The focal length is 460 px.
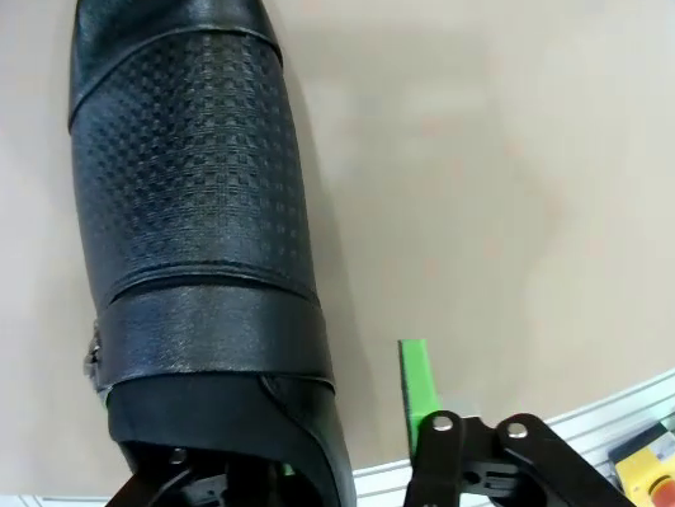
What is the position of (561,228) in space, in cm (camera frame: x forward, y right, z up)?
(18.9, 10.0, 1.1)

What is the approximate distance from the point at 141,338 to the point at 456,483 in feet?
0.265

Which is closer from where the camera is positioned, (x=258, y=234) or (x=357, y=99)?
(x=258, y=234)

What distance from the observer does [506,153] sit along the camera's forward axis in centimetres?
17.9

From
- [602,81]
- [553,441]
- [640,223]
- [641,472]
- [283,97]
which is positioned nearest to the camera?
[553,441]

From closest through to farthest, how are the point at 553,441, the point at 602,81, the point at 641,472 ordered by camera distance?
the point at 553,441 < the point at 602,81 < the point at 641,472

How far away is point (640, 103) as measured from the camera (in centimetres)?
17.0

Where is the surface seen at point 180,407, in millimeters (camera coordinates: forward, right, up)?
(100, -37, -36)

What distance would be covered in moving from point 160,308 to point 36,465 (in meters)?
0.238

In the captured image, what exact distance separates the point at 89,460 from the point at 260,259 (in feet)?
0.692

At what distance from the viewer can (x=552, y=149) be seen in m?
0.178

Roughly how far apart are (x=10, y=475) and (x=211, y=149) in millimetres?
299

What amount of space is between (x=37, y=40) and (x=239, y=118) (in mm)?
122

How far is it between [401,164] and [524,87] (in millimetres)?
61

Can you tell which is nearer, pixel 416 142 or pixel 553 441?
pixel 553 441

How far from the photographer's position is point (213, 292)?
0.115m

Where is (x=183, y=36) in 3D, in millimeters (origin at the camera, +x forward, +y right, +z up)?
(127, -48, 67)

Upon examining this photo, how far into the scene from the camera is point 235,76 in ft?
0.428

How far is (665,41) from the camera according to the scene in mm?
160

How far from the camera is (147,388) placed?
4.02 inches

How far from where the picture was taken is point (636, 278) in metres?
0.198

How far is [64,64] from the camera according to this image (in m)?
0.163

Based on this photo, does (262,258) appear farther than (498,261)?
No
